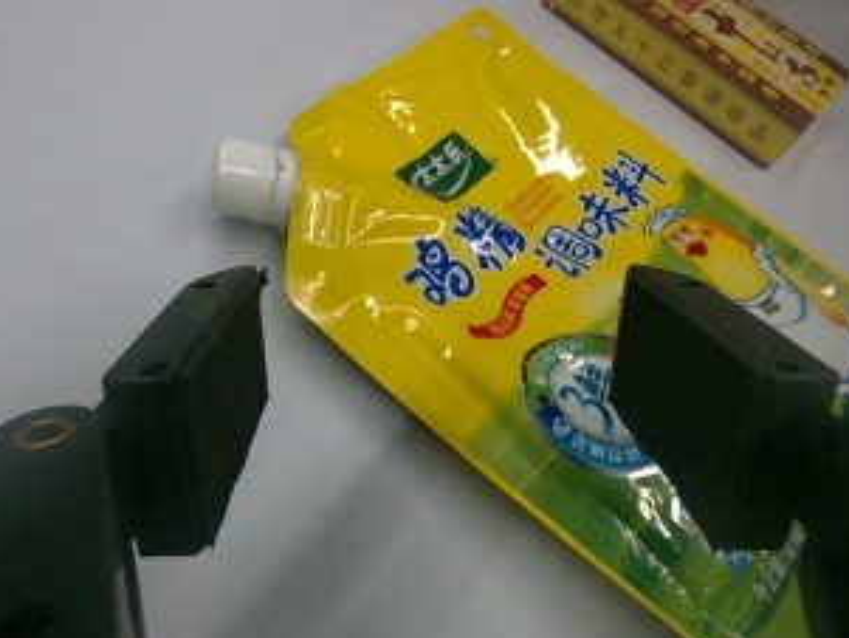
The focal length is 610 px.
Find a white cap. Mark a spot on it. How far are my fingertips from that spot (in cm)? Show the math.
Where the fingertips would meet: at (430, 312), depth ≈ 10.8 cm
White cap: at (255, 167), depth ≈ 15.8 cm
Ahead = object depth - fingertip depth = 15.8 - 10.8 = 5.0 cm
Right of the fingertips ≈ -4.3 cm
Down from the fingertips ≈ -4.0 cm
Distance = √(ahead² + right² + down²) = √(5.0² + (-4.3)² + (-4.0)²) = 7.7 cm
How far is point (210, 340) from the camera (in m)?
0.076
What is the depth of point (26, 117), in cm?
17.9
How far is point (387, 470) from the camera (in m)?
0.152
